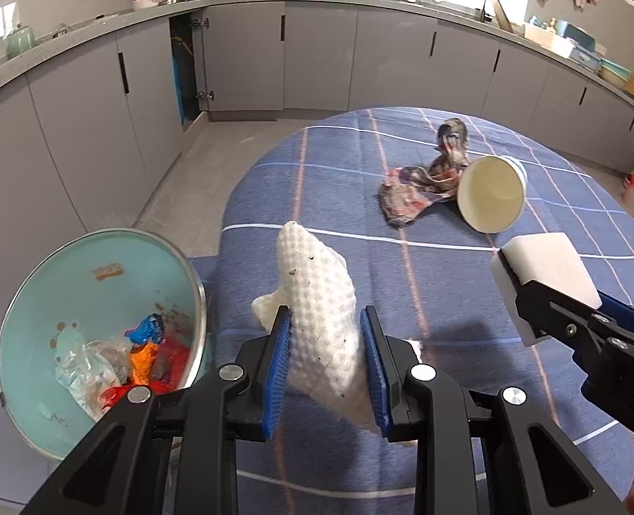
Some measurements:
I wonder if the teal bin near <76, 281> is further away from the camera than the soiled white cloth wad near <322, 321>. Yep.
I wonder if the point at <284, 32> is further away from the camera than the point at <147, 322>. Yep.
I wonder if the point at <329, 80> is further away from the camera than the point at <239, 462>. Yep.
I wonder if the point at <299, 279> is further away from the camera than the point at <523, 118>. Nope.
How far off is the point at <497, 11> from whoever took this picture? I need it in meters. 1.257 m.
Measure the straight-line distance from the soiled white cloth wad near <322, 321> to the point at <299, 279>. I need it in meters. 0.020 m.
Quick check: how far is the point at <497, 11> from the teal bin near <76, 281>? I need it in meters. 2.386 m.
How long would a straight line from the point at <239, 462> to the point at <284, 32> be? I need it in meters. 1.725 m.
